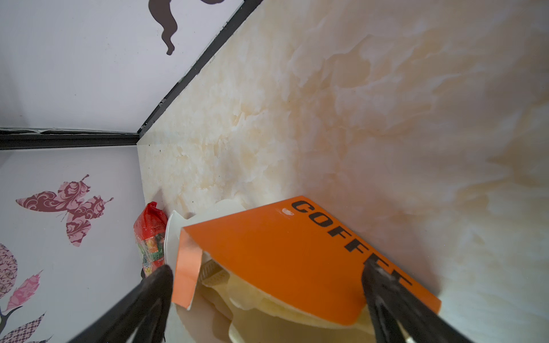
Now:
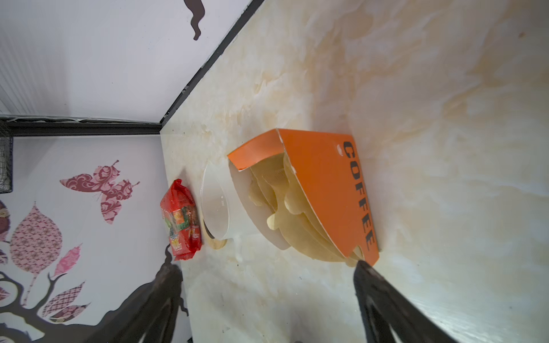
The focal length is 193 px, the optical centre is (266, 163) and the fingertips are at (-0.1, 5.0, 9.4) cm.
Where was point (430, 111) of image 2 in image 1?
[439, 196]
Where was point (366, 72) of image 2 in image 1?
[360, 130]
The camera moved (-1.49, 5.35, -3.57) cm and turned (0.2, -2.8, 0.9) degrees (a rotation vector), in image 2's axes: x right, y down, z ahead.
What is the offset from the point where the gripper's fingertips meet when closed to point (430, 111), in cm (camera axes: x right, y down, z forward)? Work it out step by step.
Same point in image 1: (439, 196)
Lens distortion: small
With the camera's turn undone = (439, 196) rotated by (-0.2, 2.8, -0.9) degrees = (457, 195)
Disparity in y = 195 - 111 = 84 px
Pixels from centre = 195 - 163 = 32 px
Depth = (focal length × move down - pixels from centre × move ahead) / disparity = (193 × 5.35 - 32 × (-3.57)) / 84 = (1032.55 - (-114.24)) / 84 = 1146.79 / 84 = 13.7 cm
Right of the camera ≈ 11.7 cm
Down from the camera ≈ -3.4 cm
From the fingertips = (right, down, depth) - fingertips = (11.7, -3.4, 13.7) - (-0.1, 5.0, 9.4) = (11.8, -8.4, 4.3) cm
Between the fingers? no
